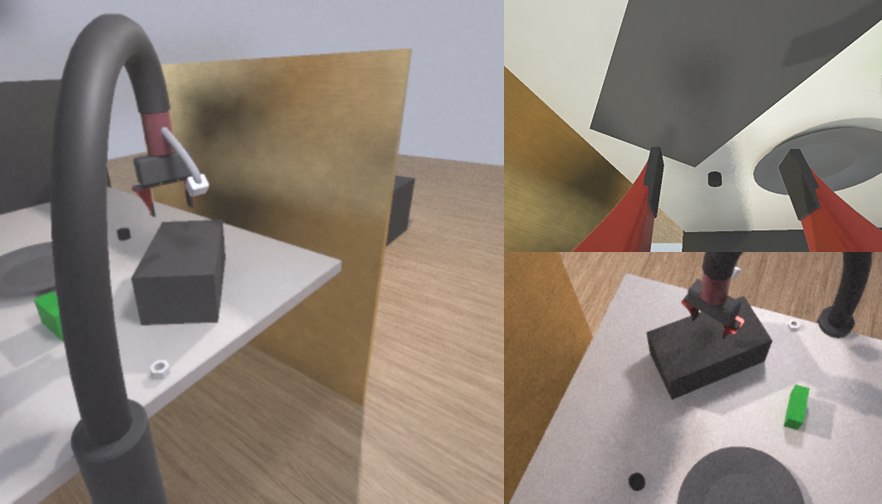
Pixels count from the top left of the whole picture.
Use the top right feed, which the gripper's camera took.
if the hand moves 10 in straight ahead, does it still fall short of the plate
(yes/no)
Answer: No
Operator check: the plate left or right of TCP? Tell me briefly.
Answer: Measured against the claw, the plate lies right.
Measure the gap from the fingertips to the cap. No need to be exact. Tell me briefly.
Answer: The straight-line distance between the gripper tips and the cap is 14 in.
